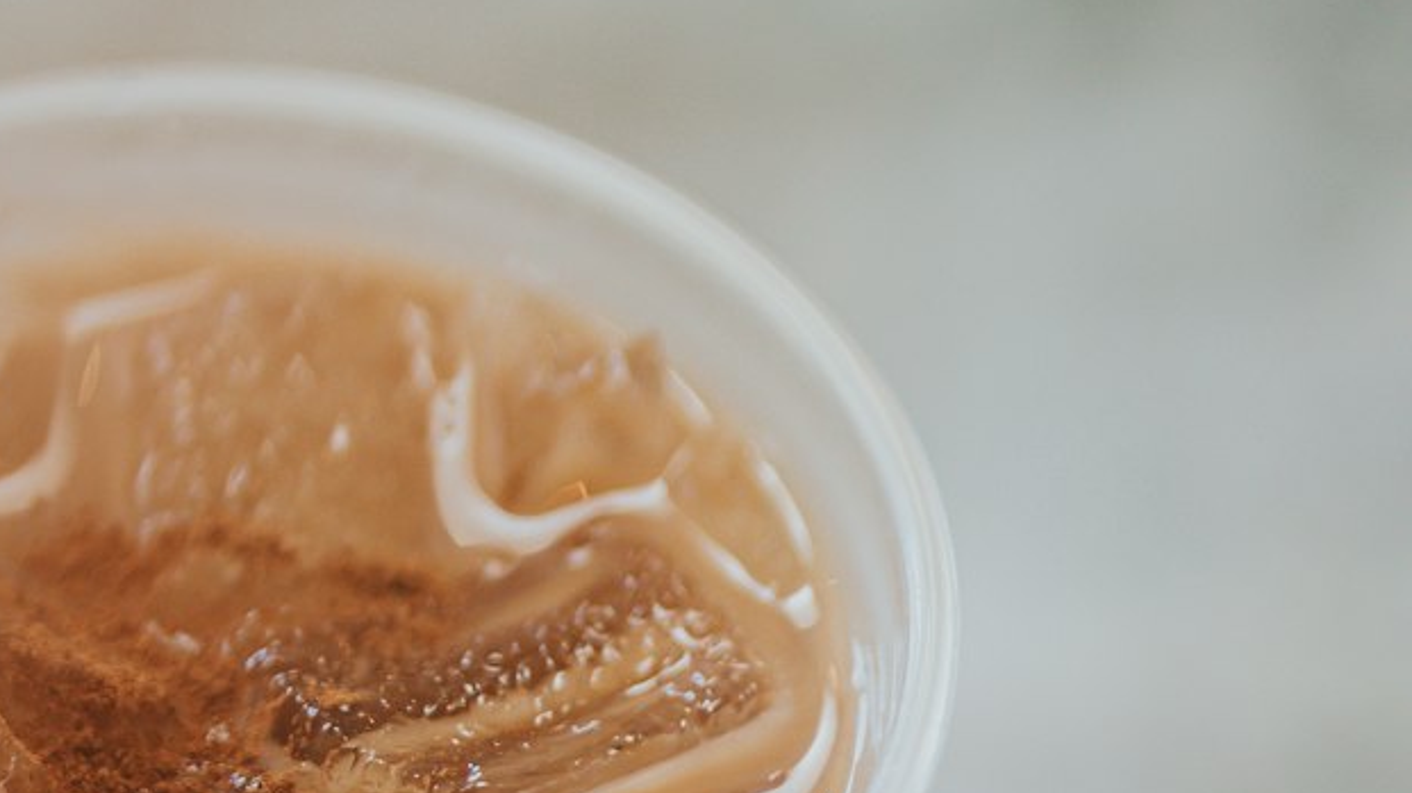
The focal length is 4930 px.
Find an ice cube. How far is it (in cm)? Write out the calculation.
Position in the image: (519, 687)
Edges: (283, 744), (735, 639)
Apparent size = √((735 - 283)² + (744 - 639)²) = 464 px
Real size ≈ 3.0 cm
Distance = focal length × real size / apparent size = 4930 × 3.0 / 464 = 31.9 cm
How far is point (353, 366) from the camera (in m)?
0.347
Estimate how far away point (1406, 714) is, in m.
0.456
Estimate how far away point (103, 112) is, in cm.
36.2
